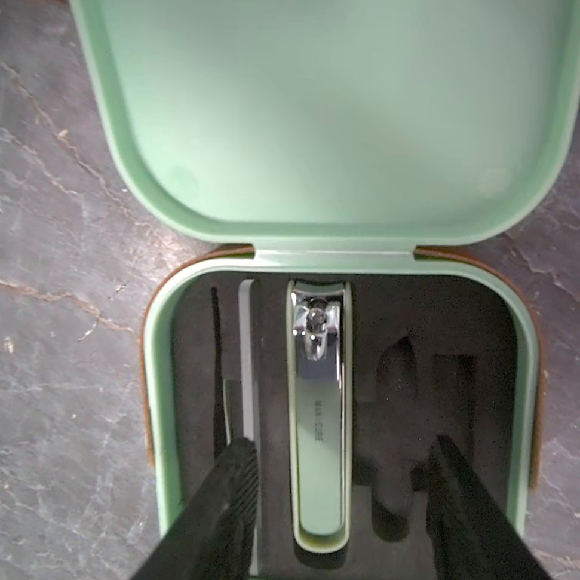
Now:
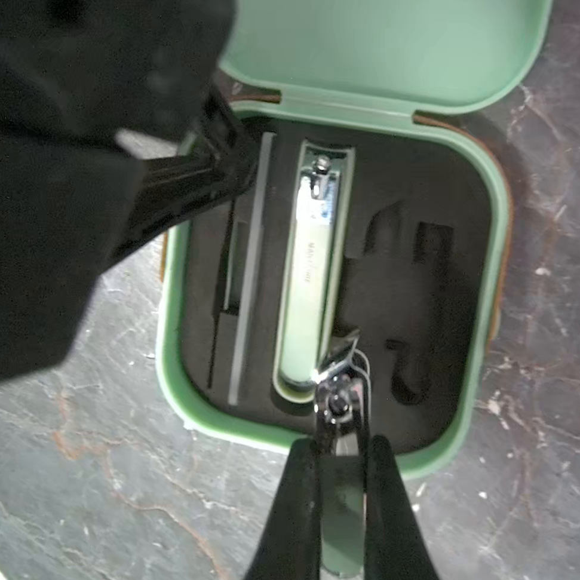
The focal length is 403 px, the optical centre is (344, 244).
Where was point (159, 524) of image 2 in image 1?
out of view
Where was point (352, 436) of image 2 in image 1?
moved
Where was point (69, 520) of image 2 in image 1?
out of view
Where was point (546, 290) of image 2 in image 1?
out of view
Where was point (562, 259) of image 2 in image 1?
out of view
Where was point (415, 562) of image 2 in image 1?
on the gripper
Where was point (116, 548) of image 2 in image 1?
out of view
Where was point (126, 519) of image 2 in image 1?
out of view
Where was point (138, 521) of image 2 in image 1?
out of view
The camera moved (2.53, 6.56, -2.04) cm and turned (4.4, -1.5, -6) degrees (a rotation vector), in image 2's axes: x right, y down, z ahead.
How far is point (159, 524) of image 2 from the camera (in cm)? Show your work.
Match in image 1: out of view, so can't triangulate
Depth ≈ 16.5 cm
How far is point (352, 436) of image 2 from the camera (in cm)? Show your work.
Match in image 1: it moved, so can't triangulate
Depth ≈ 9.6 cm
